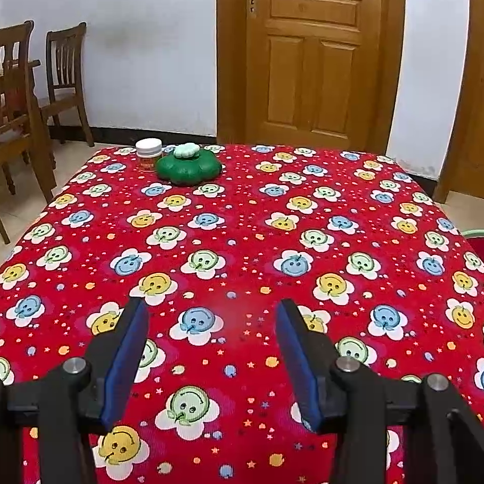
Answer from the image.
Query: Before I do anything, I need to know how wide the green flower-shaped container is. (Unit: cm) Roughly is fine.
Result: ~9 centimeters
Query: Determine whether the white lid or the desk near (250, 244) is closer to the camera.
Result: the desk
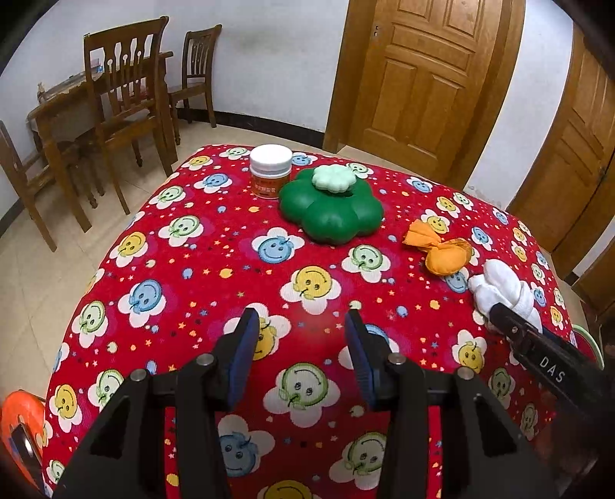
Query: Before I do anything, I need to know how wide the jar is. (Unit: cm) Roughly is fine.
Result: ~4 centimeters
